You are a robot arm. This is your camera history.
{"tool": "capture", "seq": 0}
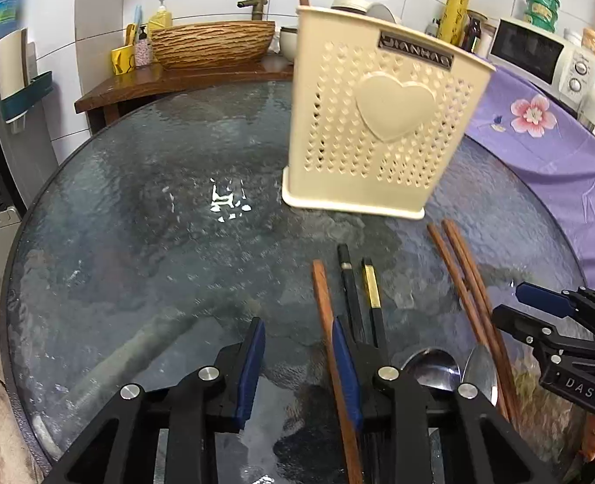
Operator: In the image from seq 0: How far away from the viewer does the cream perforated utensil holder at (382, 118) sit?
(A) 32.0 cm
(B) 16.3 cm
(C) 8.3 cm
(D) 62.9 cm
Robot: B
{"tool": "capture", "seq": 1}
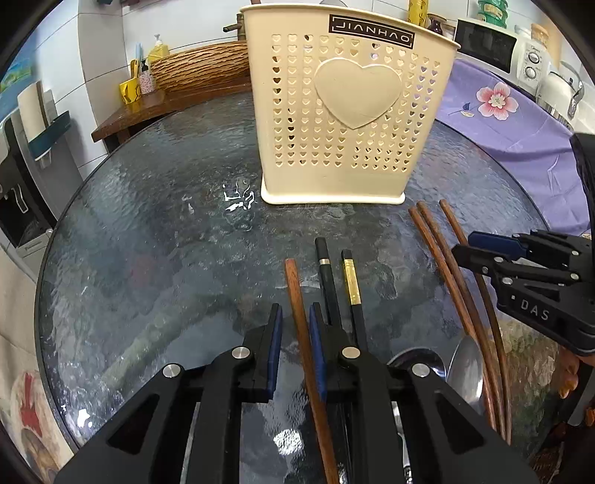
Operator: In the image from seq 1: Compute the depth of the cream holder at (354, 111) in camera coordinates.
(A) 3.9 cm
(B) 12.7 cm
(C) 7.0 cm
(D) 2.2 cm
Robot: B
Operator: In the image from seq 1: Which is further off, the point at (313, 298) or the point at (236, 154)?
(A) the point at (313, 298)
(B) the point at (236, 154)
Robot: B
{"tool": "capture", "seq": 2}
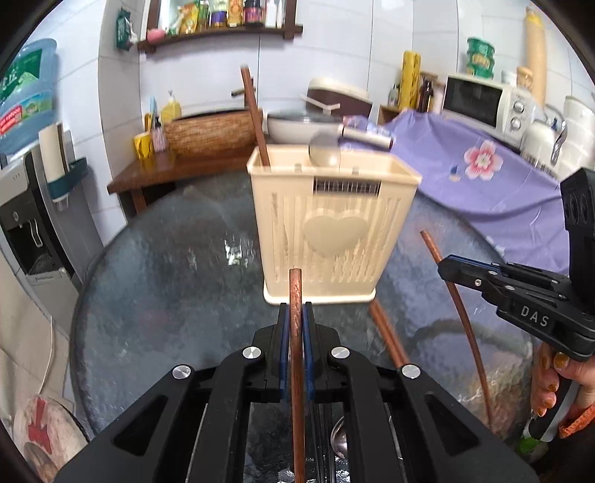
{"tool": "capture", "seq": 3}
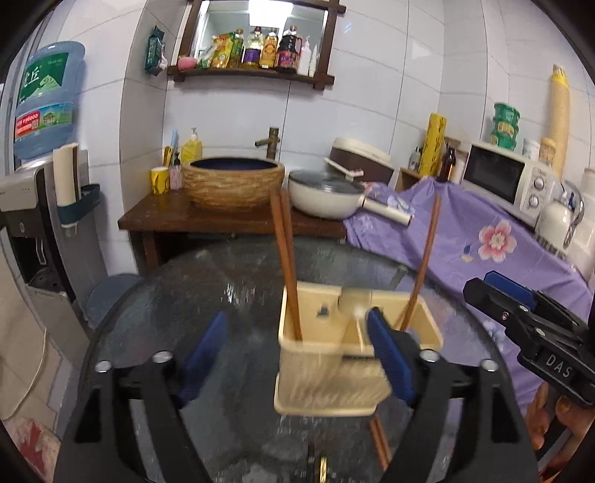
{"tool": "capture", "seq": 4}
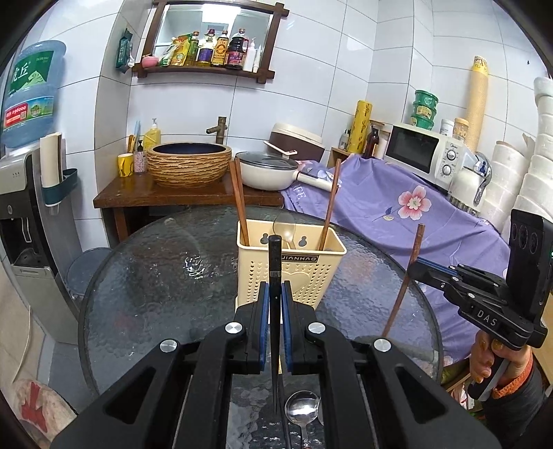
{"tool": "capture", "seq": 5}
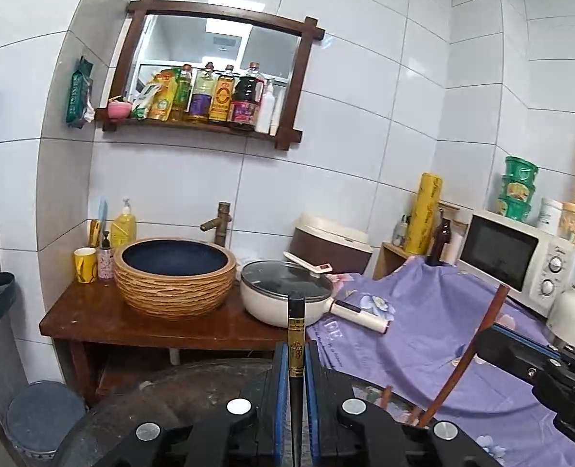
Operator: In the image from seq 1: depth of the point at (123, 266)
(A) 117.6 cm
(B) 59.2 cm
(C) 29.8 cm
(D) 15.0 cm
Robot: D
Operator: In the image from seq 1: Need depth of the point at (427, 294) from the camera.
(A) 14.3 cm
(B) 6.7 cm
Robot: A
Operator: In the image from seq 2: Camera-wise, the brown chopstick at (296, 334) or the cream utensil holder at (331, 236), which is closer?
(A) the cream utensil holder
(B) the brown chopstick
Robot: B
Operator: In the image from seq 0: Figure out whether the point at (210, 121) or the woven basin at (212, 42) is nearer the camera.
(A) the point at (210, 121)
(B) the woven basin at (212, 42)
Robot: A
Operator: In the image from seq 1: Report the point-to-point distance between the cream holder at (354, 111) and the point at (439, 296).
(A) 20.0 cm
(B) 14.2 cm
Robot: B
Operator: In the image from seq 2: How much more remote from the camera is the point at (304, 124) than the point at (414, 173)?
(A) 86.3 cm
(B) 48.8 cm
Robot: B
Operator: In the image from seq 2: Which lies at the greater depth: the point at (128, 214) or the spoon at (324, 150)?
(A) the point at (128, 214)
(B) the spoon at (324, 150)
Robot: A
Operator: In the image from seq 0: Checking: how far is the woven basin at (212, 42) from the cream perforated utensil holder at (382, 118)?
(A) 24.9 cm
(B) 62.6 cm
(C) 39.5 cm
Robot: B
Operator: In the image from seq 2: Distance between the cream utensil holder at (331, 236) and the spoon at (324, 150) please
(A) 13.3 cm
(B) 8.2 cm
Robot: B
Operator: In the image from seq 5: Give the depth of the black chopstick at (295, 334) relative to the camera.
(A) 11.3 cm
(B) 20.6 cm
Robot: A
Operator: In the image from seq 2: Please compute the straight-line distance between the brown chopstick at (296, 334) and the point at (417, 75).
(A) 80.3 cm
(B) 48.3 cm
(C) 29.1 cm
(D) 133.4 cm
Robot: D
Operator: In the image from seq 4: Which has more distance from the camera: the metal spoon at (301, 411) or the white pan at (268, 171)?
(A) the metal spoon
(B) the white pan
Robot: B
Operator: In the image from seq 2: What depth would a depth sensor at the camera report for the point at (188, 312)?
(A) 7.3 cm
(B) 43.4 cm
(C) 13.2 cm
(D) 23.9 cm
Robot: D
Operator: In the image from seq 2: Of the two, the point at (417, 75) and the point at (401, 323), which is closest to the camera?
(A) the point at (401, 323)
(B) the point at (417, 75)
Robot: A
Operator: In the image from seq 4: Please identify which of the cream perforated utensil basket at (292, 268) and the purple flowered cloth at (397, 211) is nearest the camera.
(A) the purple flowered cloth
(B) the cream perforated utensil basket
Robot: B
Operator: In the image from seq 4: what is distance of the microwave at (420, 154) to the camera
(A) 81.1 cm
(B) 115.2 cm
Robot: A
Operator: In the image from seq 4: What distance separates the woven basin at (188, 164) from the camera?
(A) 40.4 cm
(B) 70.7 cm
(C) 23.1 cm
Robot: B
